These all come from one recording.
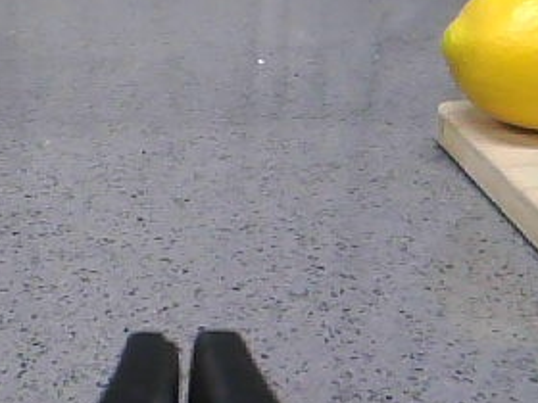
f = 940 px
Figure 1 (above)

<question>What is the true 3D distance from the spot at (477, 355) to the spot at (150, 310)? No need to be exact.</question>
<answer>The vector from the spot at (477, 355) to the spot at (150, 310) has a length of 10 centimeters.</answer>
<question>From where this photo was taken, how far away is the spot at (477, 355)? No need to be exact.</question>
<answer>The spot at (477, 355) appears at a camera distance of 30 centimeters.</answer>
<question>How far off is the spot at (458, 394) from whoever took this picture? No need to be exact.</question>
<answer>The range from the camera to the spot at (458, 394) is 28 centimeters.</answer>
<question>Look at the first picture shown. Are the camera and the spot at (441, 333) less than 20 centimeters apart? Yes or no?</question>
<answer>no</answer>
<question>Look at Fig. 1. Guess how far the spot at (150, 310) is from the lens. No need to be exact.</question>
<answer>Measured from the camera, the spot at (150, 310) is 31 centimeters away.</answer>
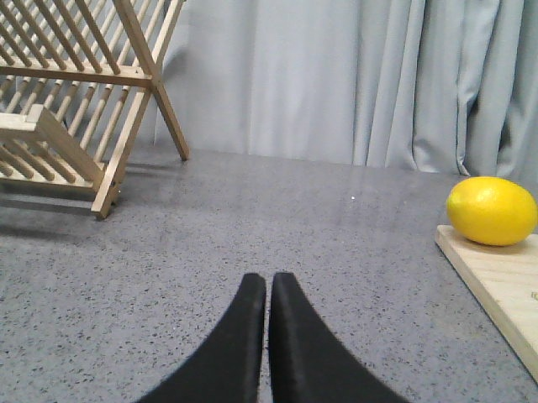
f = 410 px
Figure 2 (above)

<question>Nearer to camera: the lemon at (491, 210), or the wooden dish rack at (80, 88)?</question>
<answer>Depth-wise, of the lemon at (491, 210) and the wooden dish rack at (80, 88), the nearer is the lemon.</answer>
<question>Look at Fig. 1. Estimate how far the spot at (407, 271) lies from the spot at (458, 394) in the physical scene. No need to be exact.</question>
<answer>From the spot at (458, 394) to the spot at (407, 271) it is 7 centimeters.</answer>
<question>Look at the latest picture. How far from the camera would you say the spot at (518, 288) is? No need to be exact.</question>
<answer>The camera is separated from the spot at (518, 288) by 32 centimeters.</answer>
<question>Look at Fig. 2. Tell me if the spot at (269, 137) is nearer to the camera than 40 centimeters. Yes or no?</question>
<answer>no</answer>
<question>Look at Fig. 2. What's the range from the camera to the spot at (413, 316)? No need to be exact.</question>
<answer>The spot at (413, 316) appears at a camera distance of 31 centimeters.</answer>
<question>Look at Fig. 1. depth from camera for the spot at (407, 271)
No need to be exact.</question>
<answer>Judging by eye, the spot at (407, 271) is 34 centimeters from the camera.</answer>
